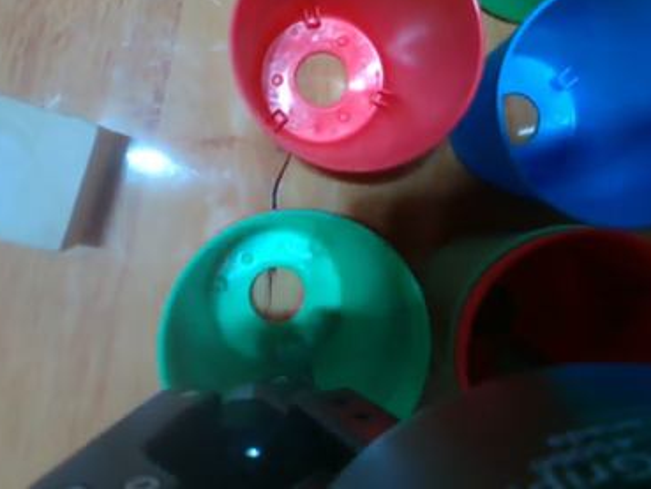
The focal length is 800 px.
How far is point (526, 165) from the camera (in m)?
0.329
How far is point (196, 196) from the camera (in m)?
0.326
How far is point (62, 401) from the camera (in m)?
0.322
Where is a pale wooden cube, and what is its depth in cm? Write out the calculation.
Position in the image: (22, 168)
Edges: (5, 239), (43, 111)
Span in pixels = sqrt((43 - 5)^2 + (239 - 111)^2) = 134 px
Physical span: about 4.5 cm
Distance = focal length * physical span / span in pixels = 800 * 4.5 / 134 = 26.9 cm
